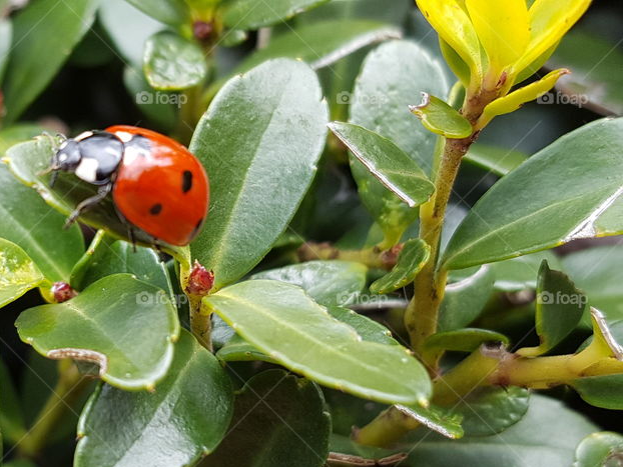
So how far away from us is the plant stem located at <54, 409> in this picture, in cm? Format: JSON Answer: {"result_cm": 6.6}
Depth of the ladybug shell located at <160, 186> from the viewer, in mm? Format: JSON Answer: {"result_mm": 52}
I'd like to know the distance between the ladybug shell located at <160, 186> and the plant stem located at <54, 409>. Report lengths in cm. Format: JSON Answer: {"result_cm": 1.9}
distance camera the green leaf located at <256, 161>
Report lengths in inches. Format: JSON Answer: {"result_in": 2.2}
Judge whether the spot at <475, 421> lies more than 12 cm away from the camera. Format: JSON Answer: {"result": false}
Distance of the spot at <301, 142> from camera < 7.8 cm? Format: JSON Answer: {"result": true}
